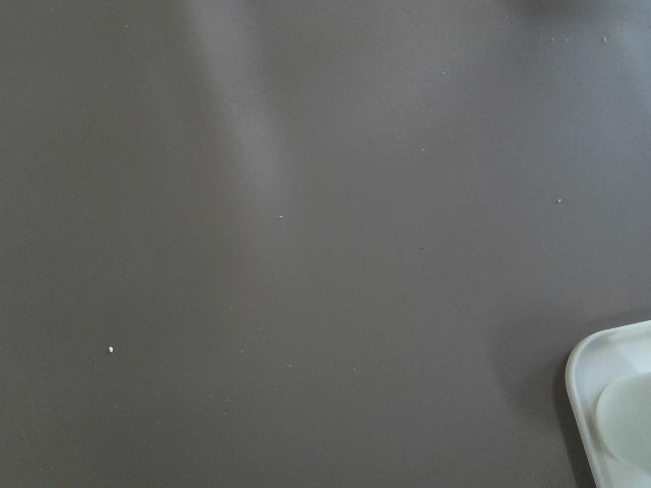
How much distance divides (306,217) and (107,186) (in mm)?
138

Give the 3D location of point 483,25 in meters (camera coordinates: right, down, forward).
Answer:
(0.128, -0.179, 0.382)

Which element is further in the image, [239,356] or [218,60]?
[218,60]

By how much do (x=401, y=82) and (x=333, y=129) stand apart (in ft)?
0.221

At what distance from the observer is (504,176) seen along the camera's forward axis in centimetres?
34.9

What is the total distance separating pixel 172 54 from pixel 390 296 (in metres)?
0.241

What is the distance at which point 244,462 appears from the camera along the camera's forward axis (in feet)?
0.941

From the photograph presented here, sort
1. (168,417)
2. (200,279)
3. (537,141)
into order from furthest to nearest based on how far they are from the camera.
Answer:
(537,141) > (200,279) > (168,417)

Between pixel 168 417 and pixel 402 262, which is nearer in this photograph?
pixel 168 417

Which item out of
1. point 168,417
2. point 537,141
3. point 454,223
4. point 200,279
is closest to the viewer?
point 168,417

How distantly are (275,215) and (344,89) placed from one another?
0.112m

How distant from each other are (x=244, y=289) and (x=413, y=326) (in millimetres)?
115

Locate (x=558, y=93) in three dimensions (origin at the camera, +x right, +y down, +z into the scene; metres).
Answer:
(0.183, -0.121, 0.372)

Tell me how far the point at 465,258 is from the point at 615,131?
165mm

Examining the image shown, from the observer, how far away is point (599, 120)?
36.8cm

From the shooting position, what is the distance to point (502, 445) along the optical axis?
0.301m

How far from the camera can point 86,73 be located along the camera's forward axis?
0.345 metres

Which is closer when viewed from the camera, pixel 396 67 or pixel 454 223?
pixel 454 223

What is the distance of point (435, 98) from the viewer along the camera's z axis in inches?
14.25

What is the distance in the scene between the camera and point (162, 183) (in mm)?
328

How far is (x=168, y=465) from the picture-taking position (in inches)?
11.15

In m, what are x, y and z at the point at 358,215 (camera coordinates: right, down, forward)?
(0.023, -0.022, 0.333)

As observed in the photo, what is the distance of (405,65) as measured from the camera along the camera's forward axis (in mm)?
367
